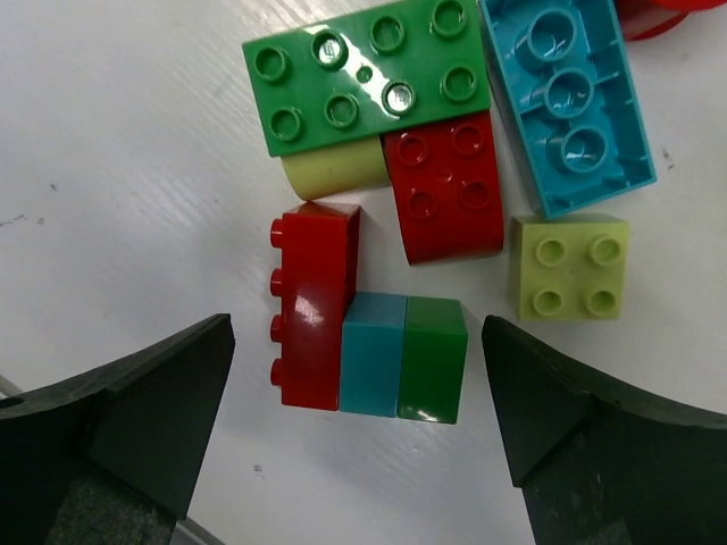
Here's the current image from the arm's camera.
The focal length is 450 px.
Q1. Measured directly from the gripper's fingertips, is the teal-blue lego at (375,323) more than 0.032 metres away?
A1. No.

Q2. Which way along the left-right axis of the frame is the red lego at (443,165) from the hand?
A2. right

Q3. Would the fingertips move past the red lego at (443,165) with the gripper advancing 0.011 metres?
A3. No.

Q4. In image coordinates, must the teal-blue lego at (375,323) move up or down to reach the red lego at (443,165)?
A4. up

